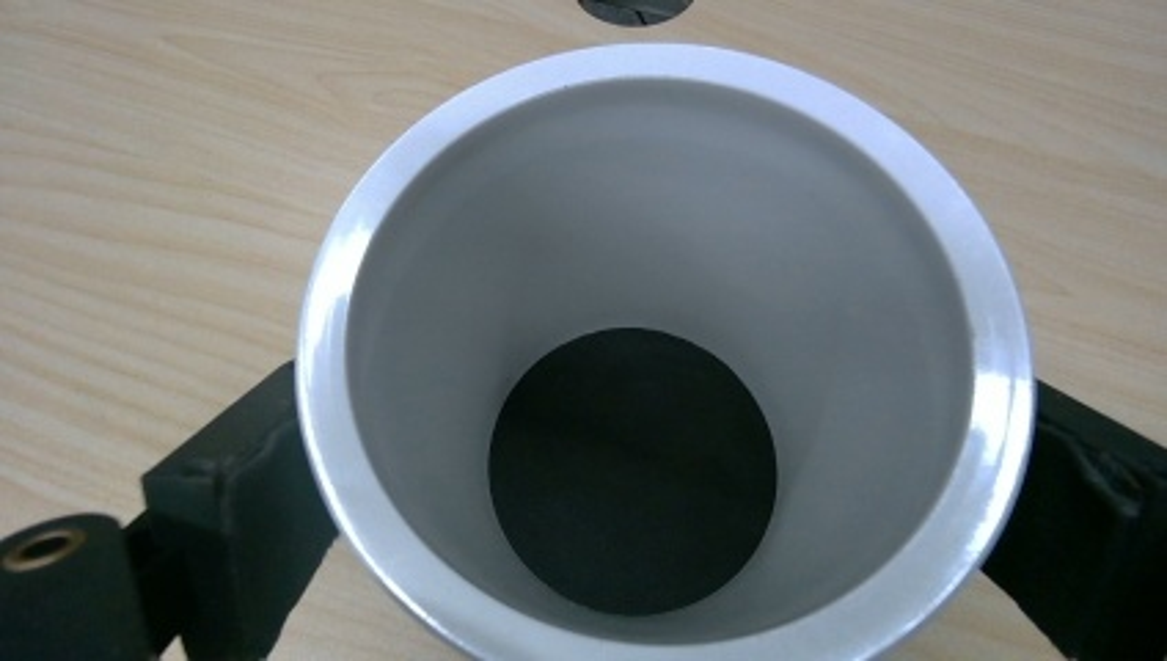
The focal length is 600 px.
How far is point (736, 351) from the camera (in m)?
0.119
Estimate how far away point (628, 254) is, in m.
0.105
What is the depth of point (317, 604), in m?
0.149
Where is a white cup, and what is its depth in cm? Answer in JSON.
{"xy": [645, 185], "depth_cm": 9.2}
